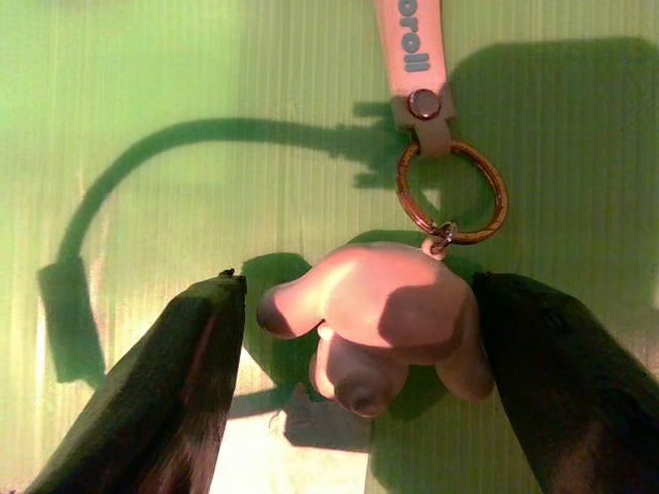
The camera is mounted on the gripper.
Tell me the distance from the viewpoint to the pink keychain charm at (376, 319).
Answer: 8.6 cm
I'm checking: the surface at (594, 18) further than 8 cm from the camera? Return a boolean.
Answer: true
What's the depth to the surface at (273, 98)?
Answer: 11.4 cm
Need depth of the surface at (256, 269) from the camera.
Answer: 11.4 cm
